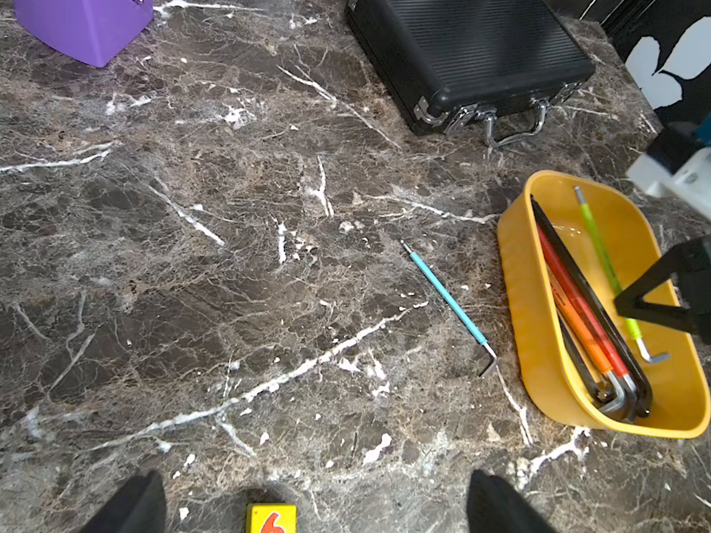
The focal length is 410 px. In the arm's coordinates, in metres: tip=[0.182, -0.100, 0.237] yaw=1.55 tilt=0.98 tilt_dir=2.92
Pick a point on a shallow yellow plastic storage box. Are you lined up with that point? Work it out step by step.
Shallow yellow plastic storage box: at (681, 400)
Going straight down, the gripper lands at: (232, 491)
Offset right in the picture ≈ 0.401 m
Offset up in the picture ≈ 0.069 m
Picture right, in the arm's axes = (cos(yaw), sin(yaw)) = (cos(1.55), sin(1.55)) = (0.021, 1.000)
Picture up, in the arm's axes = (-sin(yaw), cos(yaw)) = (-1.000, 0.021)
Move = offset right · picture right + offset up · picture up = 0.401 · (0.021, 1.000) + 0.069 · (-1.000, 0.021) = (-0.061, 0.402) m
New position = tip + move = (0.182, -0.100) + (-0.061, 0.402) = (0.121, 0.302) m
Distance to move = √((-0.061)² + 0.402²) = 0.407 m
Lined up (within 0.02 m)? 0.407 ≥ 0.02, so no
